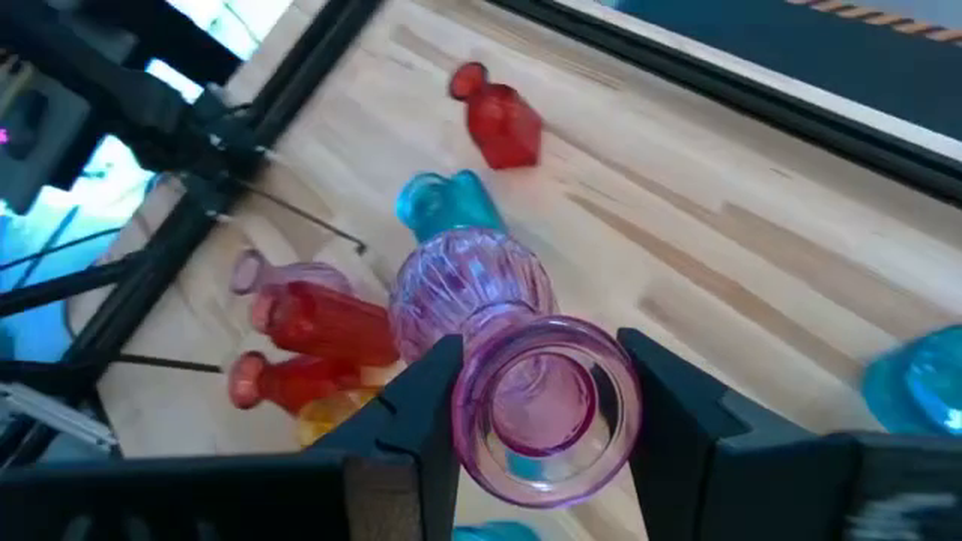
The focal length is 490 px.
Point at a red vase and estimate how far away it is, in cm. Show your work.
Pixel: (502, 117)
Endpoints: (470, 133), (523, 99)
Apparent size = √((523 - 470)² + (133 - 99)²) = 63 px
Real size ≈ 5.8 cm
Depth = focal length × real size / apparent size = 490 × 5.8 / 63 = 45.1 cm
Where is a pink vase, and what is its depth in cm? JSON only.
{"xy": [546, 400], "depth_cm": 8.8}
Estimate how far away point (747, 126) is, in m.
0.405
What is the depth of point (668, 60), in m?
0.444
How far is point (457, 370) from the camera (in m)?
0.085
